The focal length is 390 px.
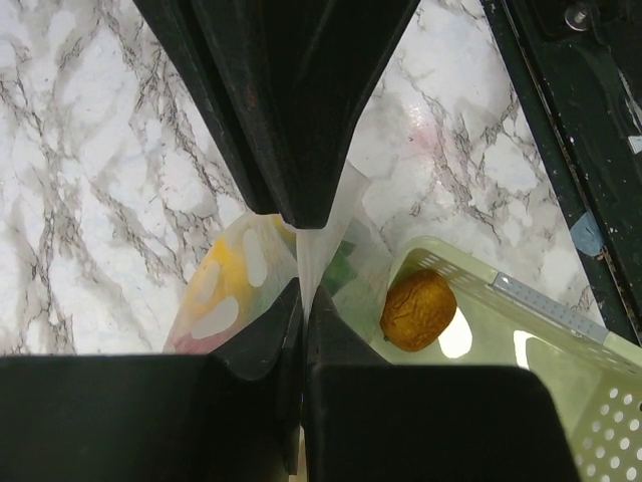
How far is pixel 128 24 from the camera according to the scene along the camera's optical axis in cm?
41.6

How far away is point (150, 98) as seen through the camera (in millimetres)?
403

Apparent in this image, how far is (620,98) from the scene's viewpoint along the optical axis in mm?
353

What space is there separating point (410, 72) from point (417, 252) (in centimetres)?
19.8

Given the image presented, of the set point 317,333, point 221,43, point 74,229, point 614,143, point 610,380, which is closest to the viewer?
point 221,43

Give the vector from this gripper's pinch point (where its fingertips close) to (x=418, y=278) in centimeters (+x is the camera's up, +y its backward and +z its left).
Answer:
(-0.7, -16.3, -8.2)

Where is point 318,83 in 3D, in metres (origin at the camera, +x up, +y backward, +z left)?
(0.035, -0.084, 0.001)

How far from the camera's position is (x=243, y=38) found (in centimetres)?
6.4

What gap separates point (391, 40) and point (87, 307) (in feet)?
1.308

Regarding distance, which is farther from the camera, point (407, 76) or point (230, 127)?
point (407, 76)

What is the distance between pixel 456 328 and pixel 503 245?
0.086 m

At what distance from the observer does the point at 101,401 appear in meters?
0.031

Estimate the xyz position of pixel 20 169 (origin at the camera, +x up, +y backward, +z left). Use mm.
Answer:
(81, -409, 320)

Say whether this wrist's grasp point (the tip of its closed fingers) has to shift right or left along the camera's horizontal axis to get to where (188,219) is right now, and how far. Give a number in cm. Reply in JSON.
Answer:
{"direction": "left", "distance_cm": 12.6}

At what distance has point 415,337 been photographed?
0.305 meters

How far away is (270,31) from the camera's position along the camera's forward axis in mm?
68

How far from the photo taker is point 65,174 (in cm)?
40.3

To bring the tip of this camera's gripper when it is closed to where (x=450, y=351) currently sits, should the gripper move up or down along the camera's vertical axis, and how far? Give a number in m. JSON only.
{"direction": "down", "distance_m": 0.073}

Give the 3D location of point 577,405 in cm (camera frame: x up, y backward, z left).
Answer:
(-13.3, -32.5, -21.2)

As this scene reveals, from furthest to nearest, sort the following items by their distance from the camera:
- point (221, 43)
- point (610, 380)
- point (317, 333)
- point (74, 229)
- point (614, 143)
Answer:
point (74, 229) → point (614, 143) → point (610, 380) → point (317, 333) → point (221, 43)

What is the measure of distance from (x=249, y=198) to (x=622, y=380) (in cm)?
34.0

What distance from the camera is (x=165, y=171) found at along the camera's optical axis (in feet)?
1.286

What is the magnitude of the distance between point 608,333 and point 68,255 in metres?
0.466

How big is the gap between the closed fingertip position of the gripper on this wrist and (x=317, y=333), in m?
0.056

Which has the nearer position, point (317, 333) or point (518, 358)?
point (317, 333)

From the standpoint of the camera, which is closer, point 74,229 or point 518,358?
point 518,358

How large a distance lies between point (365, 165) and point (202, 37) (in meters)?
0.310
